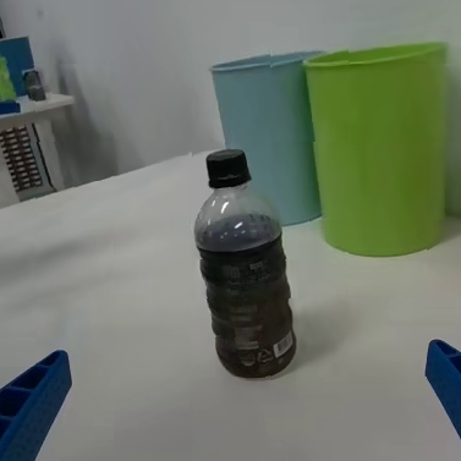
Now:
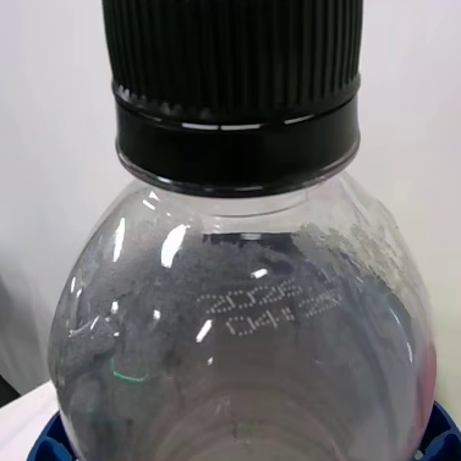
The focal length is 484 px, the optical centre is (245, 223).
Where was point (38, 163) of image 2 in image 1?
out of view
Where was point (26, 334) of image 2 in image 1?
[105, 166]
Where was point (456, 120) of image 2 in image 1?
out of view
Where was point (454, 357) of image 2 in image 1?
out of view
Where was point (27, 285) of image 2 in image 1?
[115, 113]
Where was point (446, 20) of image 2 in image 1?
out of view
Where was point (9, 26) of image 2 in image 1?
out of view
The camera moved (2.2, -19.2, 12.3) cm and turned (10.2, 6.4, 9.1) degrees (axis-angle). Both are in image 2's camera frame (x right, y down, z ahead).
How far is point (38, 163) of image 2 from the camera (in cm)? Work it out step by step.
In image 1: out of view, so can't triangulate
Depth ~ 106.6 cm
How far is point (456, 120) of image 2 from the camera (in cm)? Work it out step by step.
In image 1: out of view, so can't triangulate
Depth ~ 38.0 cm
